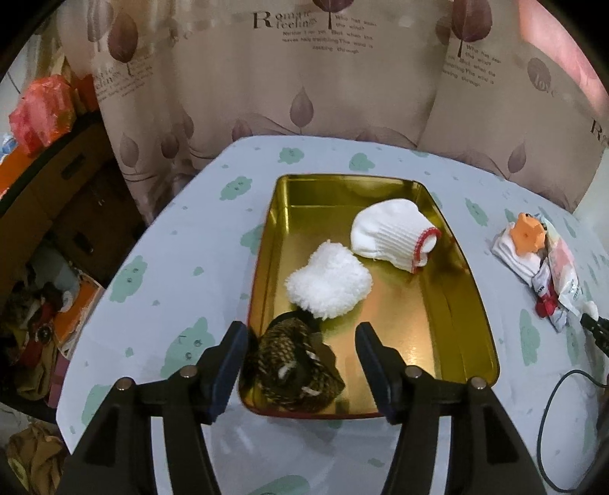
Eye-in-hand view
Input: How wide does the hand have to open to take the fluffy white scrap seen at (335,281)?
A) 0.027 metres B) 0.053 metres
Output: B) 0.053 metres
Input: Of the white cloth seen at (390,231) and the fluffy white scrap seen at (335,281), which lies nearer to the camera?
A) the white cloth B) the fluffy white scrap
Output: B) the fluffy white scrap
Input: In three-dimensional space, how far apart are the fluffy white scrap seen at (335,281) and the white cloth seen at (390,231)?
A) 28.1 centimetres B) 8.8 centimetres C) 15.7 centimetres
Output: B) 8.8 centimetres
